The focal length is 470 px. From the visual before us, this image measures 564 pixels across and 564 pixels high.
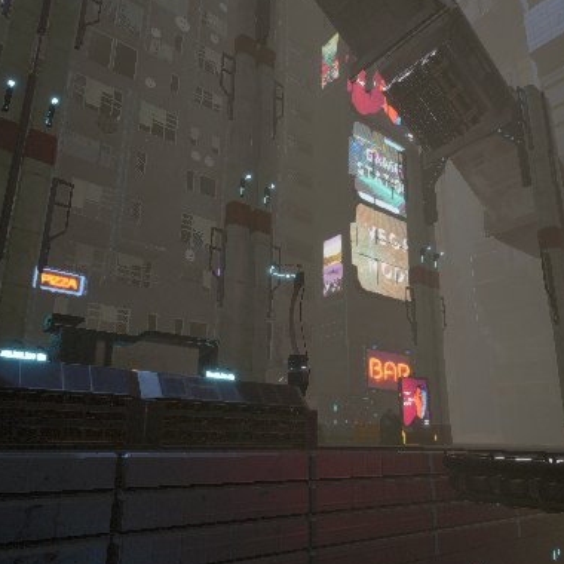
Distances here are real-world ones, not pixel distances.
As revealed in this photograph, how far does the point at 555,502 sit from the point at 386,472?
557 centimetres

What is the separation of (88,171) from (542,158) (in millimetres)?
22738

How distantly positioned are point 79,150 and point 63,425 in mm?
18434

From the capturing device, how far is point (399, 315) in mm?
35611

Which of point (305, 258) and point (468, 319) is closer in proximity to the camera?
point (305, 258)

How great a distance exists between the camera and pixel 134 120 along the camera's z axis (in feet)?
87.4

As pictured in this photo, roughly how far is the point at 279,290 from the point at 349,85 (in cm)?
1751

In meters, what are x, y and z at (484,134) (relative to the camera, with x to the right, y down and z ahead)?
(11.28, -8.19, 27.01)

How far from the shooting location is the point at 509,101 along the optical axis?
25.9 meters

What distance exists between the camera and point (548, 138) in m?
24.8

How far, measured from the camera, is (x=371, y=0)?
79.8ft

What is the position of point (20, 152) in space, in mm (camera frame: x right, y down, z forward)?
(-8900, -4379, 16175)

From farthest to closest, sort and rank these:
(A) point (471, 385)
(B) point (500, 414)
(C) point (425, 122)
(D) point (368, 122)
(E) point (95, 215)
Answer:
(A) point (471, 385), (B) point (500, 414), (D) point (368, 122), (C) point (425, 122), (E) point (95, 215)

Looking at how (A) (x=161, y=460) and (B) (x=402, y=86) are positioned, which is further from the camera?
(B) (x=402, y=86)

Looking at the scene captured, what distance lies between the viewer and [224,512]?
1242 cm

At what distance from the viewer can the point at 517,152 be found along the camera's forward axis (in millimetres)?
28315

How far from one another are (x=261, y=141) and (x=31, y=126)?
1006cm

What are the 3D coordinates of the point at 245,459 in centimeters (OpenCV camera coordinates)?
(-104, 502, 1319)

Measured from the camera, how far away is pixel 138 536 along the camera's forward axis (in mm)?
11100

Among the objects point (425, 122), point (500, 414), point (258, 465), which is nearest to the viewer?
point (258, 465)

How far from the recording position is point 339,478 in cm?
1512

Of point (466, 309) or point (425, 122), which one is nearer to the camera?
point (425, 122)

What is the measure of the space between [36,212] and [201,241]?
12506 mm
